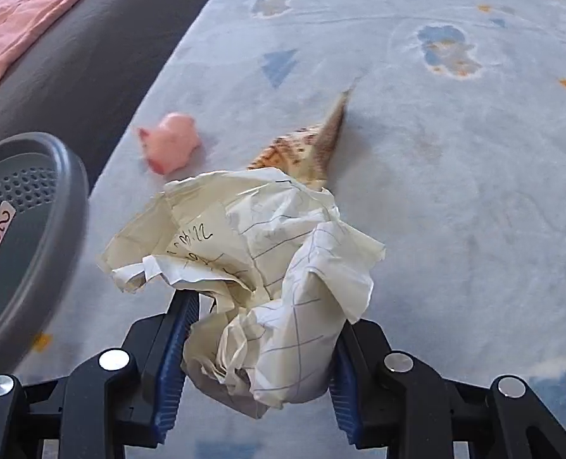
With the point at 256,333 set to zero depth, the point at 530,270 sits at eight centimetres.
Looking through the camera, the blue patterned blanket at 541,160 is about twenty centimetres away.
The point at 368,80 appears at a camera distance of twenty-seven centimetres.
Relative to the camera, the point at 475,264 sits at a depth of eighteen centimetres.
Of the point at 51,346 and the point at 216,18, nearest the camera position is the point at 51,346.
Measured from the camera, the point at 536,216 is nineteen centimetres away.
